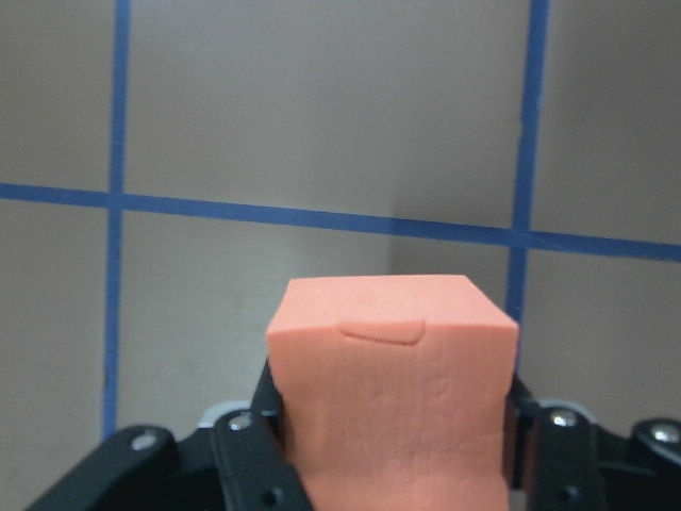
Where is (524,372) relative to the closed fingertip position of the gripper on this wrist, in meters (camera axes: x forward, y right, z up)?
(0.110, 0.083, -0.025)

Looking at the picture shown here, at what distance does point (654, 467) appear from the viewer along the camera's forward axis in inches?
3.76

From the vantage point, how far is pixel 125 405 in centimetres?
30.2

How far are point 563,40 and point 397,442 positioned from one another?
0.227 metres

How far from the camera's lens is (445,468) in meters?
0.126

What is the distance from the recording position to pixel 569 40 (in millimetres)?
256

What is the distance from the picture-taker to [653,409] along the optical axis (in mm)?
262

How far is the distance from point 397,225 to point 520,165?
72mm

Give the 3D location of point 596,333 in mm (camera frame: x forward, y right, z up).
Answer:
(263, 131, -42)

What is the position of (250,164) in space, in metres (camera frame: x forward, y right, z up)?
(0.282, -0.056, 0.051)

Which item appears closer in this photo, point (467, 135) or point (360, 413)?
point (360, 413)

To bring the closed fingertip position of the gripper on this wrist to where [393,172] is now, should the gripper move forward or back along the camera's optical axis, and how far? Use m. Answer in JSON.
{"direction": "forward", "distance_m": 0.113}

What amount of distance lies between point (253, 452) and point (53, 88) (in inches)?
11.28

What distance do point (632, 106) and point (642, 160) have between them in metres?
0.028

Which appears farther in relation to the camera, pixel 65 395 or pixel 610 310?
pixel 65 395

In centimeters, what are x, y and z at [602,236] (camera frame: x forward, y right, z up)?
(26.0, 13.2, 0.9)

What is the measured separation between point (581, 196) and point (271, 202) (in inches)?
6.56

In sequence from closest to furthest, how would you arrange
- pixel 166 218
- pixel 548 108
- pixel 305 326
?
pixel 305 326 < pixel 548 108 < pixel 166 218

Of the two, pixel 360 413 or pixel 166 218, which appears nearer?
pixel 360 413

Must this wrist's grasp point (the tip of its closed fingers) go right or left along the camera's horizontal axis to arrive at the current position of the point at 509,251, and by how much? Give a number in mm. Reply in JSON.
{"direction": "right", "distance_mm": 74}

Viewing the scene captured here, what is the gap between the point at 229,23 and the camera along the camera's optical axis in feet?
0.912

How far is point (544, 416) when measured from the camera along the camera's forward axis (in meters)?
0.110

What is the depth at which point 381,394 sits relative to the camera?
12.3 cm

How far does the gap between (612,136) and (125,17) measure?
0.909ft

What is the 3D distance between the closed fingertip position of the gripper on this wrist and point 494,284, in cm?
13.0

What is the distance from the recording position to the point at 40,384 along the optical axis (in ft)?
1.012

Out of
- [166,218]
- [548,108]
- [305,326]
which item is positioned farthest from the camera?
[166,218]
